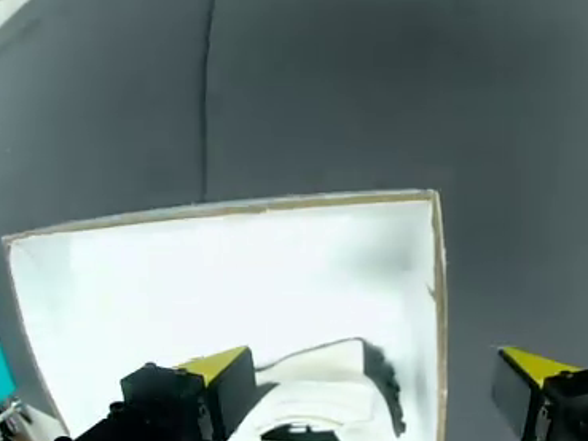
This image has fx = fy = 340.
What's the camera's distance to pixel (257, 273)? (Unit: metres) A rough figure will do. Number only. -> 0.28
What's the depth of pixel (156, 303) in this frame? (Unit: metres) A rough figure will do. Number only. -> 0.31
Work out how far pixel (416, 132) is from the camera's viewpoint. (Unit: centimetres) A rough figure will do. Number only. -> 25
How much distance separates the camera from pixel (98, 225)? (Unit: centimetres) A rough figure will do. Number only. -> 20
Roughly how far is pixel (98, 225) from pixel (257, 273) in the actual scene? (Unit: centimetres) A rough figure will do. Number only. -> 14
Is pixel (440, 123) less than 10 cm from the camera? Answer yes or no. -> no
